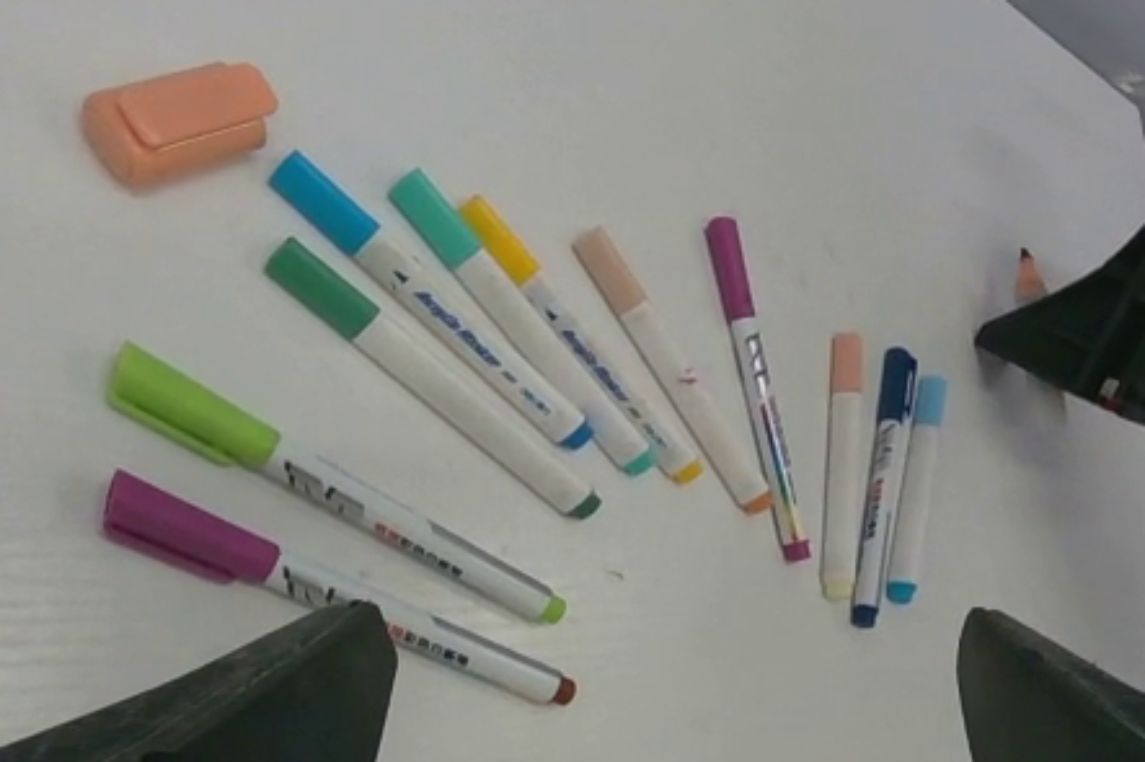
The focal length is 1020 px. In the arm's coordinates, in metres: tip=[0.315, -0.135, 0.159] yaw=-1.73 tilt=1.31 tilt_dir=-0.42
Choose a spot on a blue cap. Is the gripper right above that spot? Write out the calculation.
Blue cap: at (303, 182)
Where the gripper would land: (269, 706)
Error right in the image ≈ -0.016 m, after correcting for the viewing angle (in raw pixels, the point is right of the landing spot)
Error up in the image ≈ 0.143 m
Image right, in the arm's axes = (cos(yaw), sin(yaw)) = (cos(-1.73), sin(-1.73)) = (-0.159, -0.987)
Image up, in the arm's axes = (-sin(yaw), cos(yaw)) = (0.987, -0.159)
Move = error right * image right + error up * image up = -0.016 * (-0.159, -0.987) + 0.143 * (0.987, -0.159) = (0.144, -0.007) m
New position = tip + move = (0.315, -0.135) + (0.144, -0.007) = (0.459, -0.142) m
Length of the move = sqrt(0.144^2 + (-0.007)^2) = 0.144 m
Lined up (within 0.02 m)? 0.144 >= 0.02, so no
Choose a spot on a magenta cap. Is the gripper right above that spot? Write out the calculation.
Magenta cap: at (148, 517)
Where the gripper would land: (269, 706)
Error right in the image ≈ -0.038 m
Error up in the image ≈ 0.040 m
Image right, in the arm's axes = (cos(yaw), sin(yaw)) = (cos(-1.73), sin(-1.73)) = (-0.159, -0.987)
Image up, in the arm's axes = (-sin(yaw), cos(yaw)) = (0.987, -0.159)
Move = error right * image right + error up * image up = -0.038 * (-0.159, -0.987) + 0.040 * (0.987, -0.159) = (0.046, 0.031) m
New position = tip + move = (0.315, -0.135) + (0.046, 0.031) = (0.361, -0.104) m
Length of the move = sqrt(0.046^2 + 0.031^2) = 0.055 m
Lined up (within 0.02 m)? 0.055 >= 0.02, so no
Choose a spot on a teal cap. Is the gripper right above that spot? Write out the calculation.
Teal cap: at (422, 205)
Where the gripper would land: (269, 706)
Error right in the image ≈ 0.021 m
Error up in the image ≈ 0.153 m
Image right, in the arm's axes = (cos(yaw), sin(yaw)) = (cos(-1.73), sin(-1.73)) = (-0.159, -0.987)
Image up, in the arm's axes = (-sin(yaw), cos(yaw)) = (0.987, -0.159)
Move = error right * image right + error up * image up = 0.021 * (-0.159, -0.987) + 0.153 * (0.987, -0.159) = (0.148, -0.045) m
New position = tip + move = (0.315, -0.135) + (0.148, -0.045) = (0.463, -0.180) m
Length of the move = sqrt(0.148^2 + (-0.045)^2) = 0.155 m
Lined up (within 0.02 m)? 0.155 >= 0.02, so no
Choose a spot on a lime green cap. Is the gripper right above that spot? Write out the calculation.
Lime green cap: at (148, 388)
Where the gripper would land: (269, 706)
Error right in the image ≈ -0.044 m
Error up in the image ≈ 0.071 m
Image right, in the arm's axes = (cos(yaw), sin(yaw)) = (cos(-1.73), sin(-1.73)) = (-0.159, -0.987)
Image up, in the arm's axes = (-sin(yaw), cos(yaw)) = (0.987, -0.159)
Move = error right * image right + error up * image up = -0.044 * (-0.159, -0.987) + 0.071 * (0.987, -0.159) = (0.077, 0.032) m
New position = tip + move = (0.315, -0.135) + (0.077, 0.032) = (0.392, -0.103) m
Length of the move = sqrt(0.077^2 + 0.032^2) = 0.083 m
Lined up (within 0.02 m)? 0.083 >= 0.02, so no
